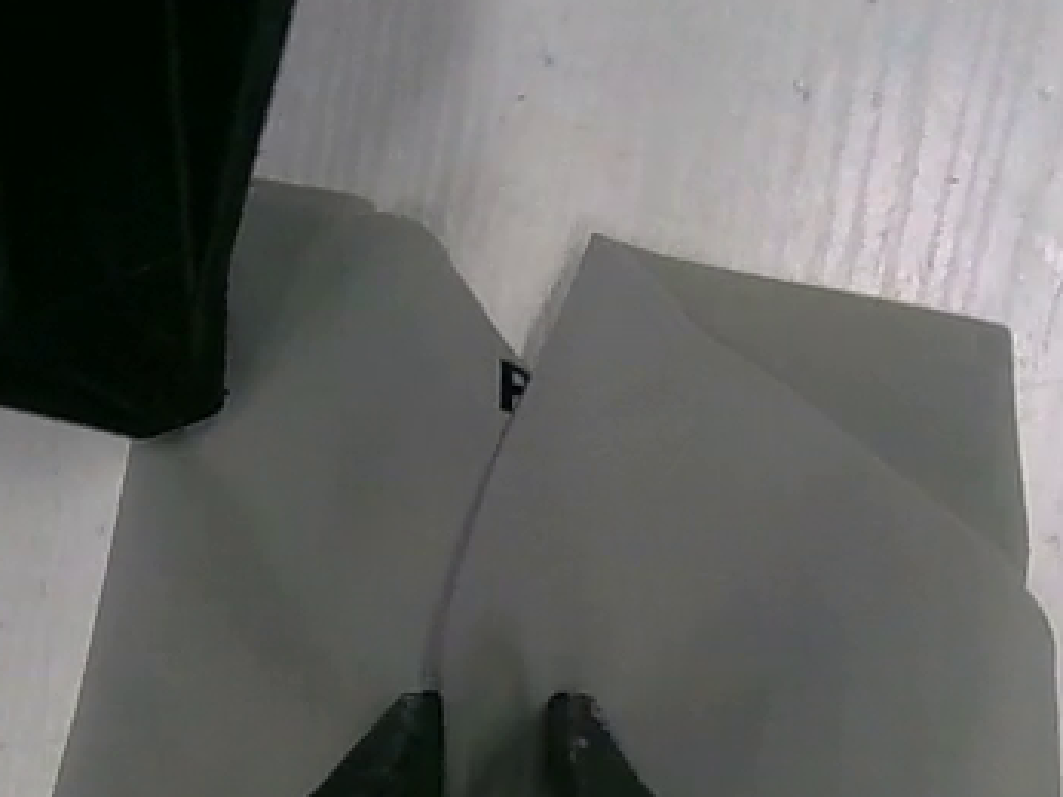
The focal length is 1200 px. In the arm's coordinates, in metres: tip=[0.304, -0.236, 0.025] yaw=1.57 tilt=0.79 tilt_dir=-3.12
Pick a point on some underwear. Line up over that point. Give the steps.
Underwear: at (733, 568)
Where the gripper would land: (508, 693)
Error right in the image ~ 0.031 m
Error up in the image ~ 0.017 m
Image right, in the arm's axes = (cos(yaw), sin(yaw)) = (cos(1.57), sin(1.57)) = (0.001, 1.000)
Image up, in the arm's axes = (-sin(yaw), cos(yaw)) = (-1.000, 0.001)
Move = error right * image right + error up * image up = 0.031 * (0.001, 1.000) + 0.017 * (-1.000, 0.001) = (-0.017, 0.031) m
Target = tip + move = (0.304, -0.236) + (-0.017, 0.031) = (0.287, -0.205) m
Length of the move = sqrt((-0.017)**2 + 0.031**2) = 0.035 m
Lined up to begin with (within 0.02 m)? 0.035 >= 0.02, so no
